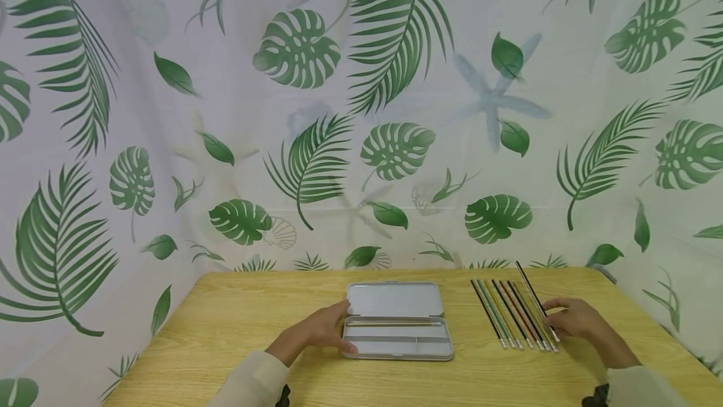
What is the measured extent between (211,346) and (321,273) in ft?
0.959

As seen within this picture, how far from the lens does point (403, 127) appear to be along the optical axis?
1.858 feet

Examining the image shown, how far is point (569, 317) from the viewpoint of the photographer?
0.487 metres

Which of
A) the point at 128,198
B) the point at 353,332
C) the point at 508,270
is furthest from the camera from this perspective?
the point at 508,270

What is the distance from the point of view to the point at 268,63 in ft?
1.681

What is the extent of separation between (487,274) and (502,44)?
53.7 centimetres

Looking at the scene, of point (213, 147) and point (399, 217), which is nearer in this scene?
point (213, 147)

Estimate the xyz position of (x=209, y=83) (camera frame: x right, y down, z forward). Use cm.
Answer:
(-26.0, -24.0, 53.2)

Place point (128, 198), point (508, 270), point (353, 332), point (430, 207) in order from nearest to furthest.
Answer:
point (128, 198) → point (353, 332) → point (430, 207) → point (508, 270)

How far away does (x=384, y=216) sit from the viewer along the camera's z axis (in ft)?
2.192

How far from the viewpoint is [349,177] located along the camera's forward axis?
627mm

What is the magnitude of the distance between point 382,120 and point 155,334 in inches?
26.40

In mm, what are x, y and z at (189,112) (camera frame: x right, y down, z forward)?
(-312, -191, 562)

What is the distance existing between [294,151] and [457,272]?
502 mm

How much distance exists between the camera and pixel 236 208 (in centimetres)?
67.7

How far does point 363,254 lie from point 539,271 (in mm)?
431

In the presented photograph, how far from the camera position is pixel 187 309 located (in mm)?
673

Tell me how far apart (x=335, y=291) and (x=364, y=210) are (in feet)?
0.751

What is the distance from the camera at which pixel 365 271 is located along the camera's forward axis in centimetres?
75.8

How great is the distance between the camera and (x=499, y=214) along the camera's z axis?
2.117ft

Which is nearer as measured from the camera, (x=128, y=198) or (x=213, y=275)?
(x=128, y=198)

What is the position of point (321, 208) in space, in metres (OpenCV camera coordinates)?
(-0.071, 0.015, 0.672)

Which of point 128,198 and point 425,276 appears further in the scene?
point 425,276
